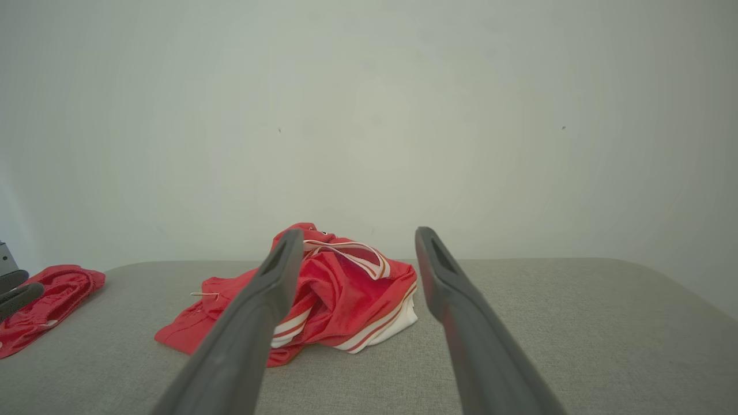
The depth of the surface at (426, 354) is 28.6 cm.
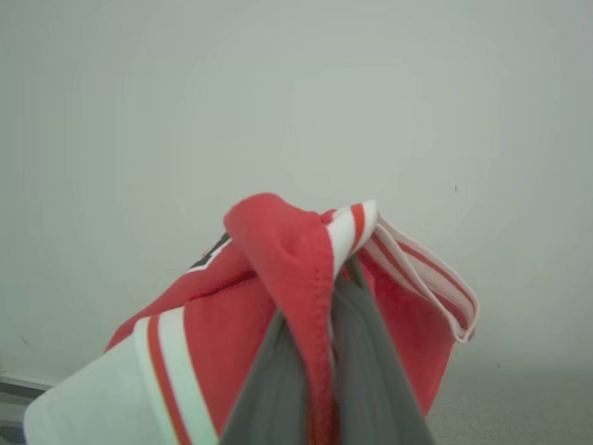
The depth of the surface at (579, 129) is 40.4 cm.
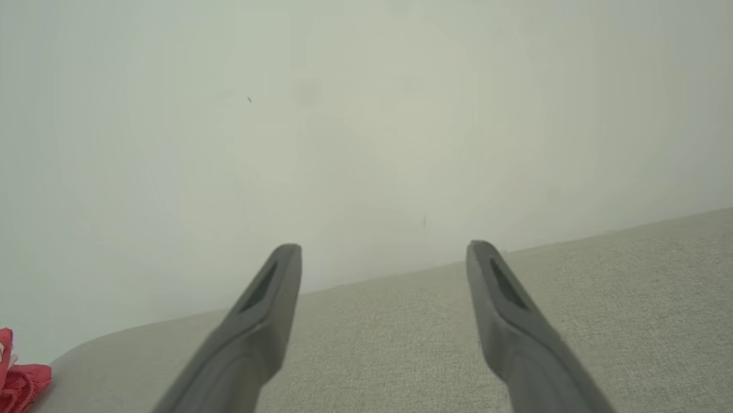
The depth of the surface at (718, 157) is 47.8 cm.
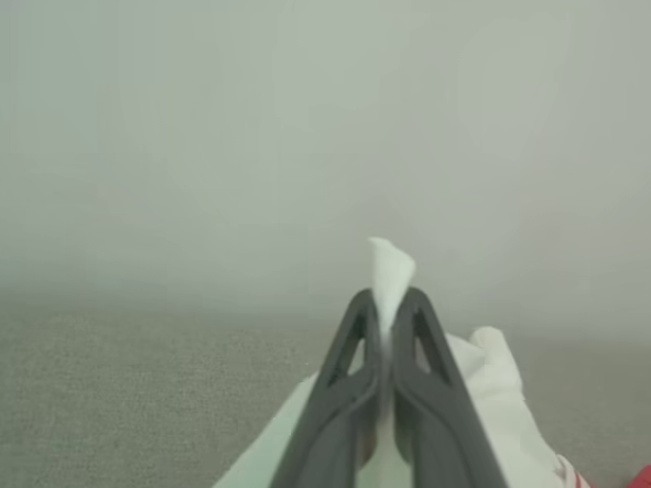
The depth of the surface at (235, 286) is 53.3 cm.
